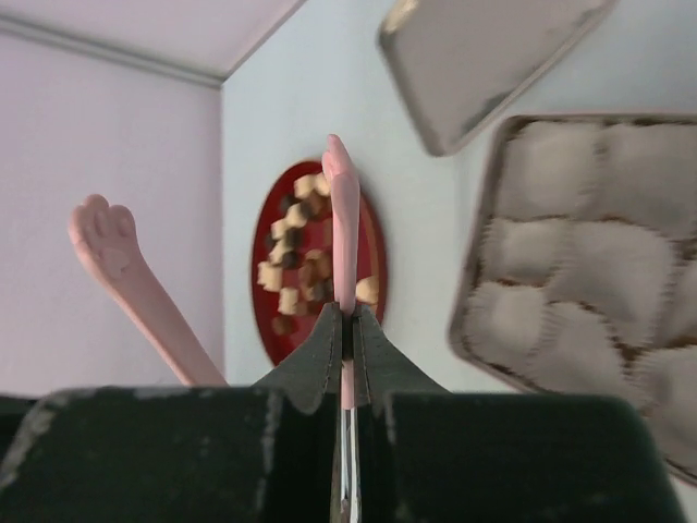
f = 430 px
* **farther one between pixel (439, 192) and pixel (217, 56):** pixel (217, 56)
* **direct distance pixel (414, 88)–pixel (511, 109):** 12.2 centimetres
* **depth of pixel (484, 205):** 31.7 centimetres
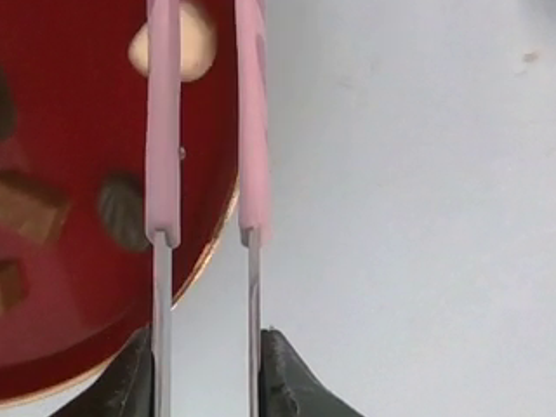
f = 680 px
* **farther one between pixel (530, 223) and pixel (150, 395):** pixel (530, 223)
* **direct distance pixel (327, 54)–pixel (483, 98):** 6.4 centimetres
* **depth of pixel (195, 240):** 28.3 centimetres
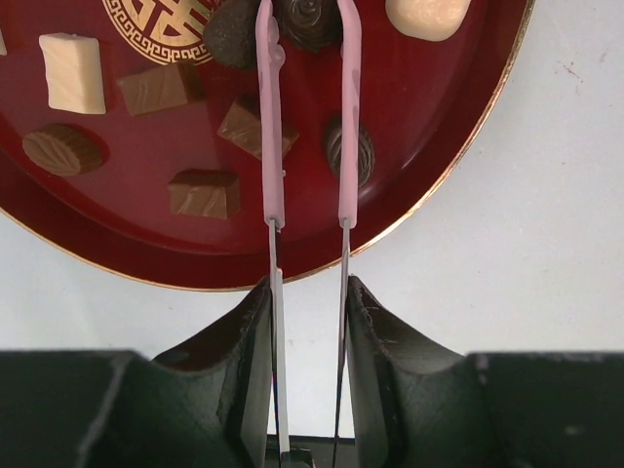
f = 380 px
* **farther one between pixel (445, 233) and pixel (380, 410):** pixel (445, 233)
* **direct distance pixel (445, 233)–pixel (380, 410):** 15.7 centimetres
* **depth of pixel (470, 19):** 16.2 centimetres
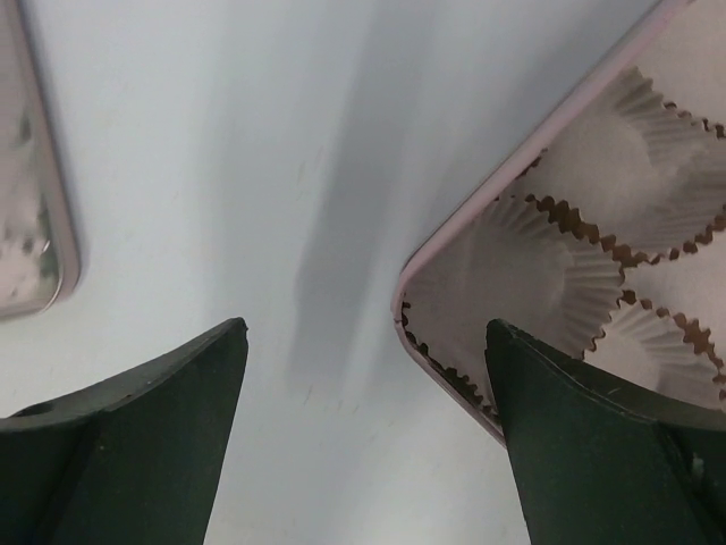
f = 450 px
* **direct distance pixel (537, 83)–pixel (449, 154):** 4.5 centimetres
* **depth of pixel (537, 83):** 17.9 centimetres
